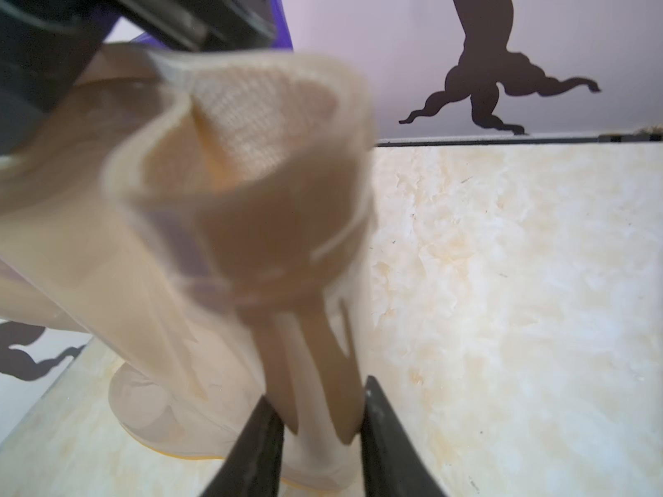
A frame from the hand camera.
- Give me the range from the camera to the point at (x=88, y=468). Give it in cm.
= 32.2
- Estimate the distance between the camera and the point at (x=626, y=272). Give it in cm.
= 23.9
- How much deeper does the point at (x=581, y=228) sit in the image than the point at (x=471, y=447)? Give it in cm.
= 5.6
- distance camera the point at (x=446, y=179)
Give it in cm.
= 36.9
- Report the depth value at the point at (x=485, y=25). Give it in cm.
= 34.1
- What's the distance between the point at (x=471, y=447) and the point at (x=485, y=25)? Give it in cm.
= 42.1
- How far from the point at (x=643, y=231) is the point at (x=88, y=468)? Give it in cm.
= 61.3
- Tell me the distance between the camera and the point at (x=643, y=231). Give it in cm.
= 25.0
